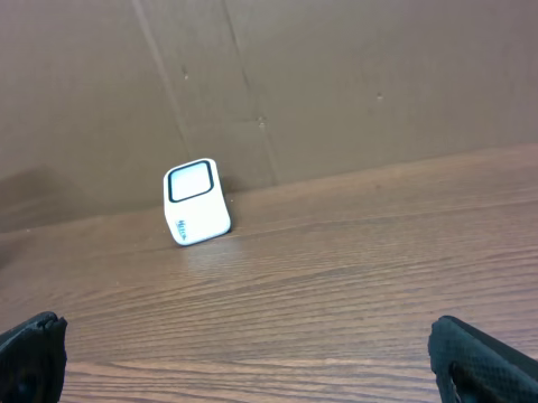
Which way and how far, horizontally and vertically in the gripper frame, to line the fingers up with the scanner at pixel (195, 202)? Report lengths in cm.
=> Move 9 cm left and 15 cm down.
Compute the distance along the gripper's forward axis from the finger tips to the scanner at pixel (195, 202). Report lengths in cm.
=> 41 cm more.
